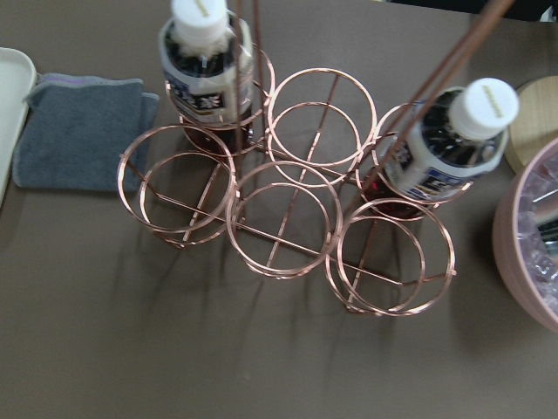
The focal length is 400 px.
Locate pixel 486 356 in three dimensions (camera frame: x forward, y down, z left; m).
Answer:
(0.393, 0.145, -0.201)

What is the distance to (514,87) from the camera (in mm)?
463

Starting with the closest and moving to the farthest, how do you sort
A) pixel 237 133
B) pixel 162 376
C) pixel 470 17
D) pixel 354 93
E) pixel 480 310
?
pixel 237 133 → pixel 162 376 → pixel 480 310 → pixel 354 93 → pixel 470 17

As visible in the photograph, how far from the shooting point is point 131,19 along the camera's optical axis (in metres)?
0.461

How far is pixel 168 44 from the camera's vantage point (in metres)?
0.253

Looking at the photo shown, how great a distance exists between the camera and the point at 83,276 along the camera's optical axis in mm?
393

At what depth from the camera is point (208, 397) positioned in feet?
1.225

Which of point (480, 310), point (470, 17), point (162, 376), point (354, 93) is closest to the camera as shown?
point (162, 376)

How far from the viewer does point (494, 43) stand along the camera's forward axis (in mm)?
476

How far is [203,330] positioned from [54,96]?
286 mm

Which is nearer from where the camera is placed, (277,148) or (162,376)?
(162,376)

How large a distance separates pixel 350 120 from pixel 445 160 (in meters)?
0.210

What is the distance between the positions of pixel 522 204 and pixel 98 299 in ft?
1.327

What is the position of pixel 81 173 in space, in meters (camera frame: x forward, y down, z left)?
(0.406, -0.035, 0.200)

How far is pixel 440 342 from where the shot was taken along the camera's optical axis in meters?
0.394

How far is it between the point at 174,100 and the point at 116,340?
0.236 m

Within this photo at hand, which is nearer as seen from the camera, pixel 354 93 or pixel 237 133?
pixel 237 133

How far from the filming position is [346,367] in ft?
1.263

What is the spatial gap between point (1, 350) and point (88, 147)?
0.684 feet

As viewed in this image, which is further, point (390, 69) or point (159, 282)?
point (390, 69)

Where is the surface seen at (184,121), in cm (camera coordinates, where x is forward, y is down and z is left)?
(32.7, -7.0, 7.8)

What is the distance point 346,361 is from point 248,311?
0.105 metres

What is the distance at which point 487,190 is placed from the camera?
43.1 centimetres
